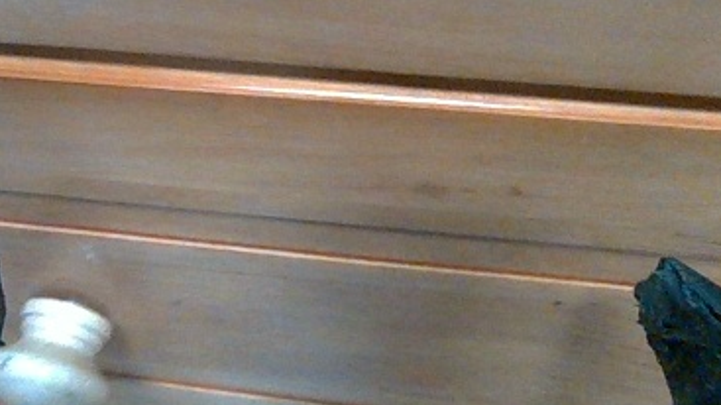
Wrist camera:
The forward offset of the knob at (54, 354) from the gripper's fingertips along the gripper's axis is 18 mm.
For alignment with the knob at (54, 354), the direction of travel is left.
For the arm to point straight at the knob at (54, 354), its up/down shift in the gripper's own frame is 34 mm down.
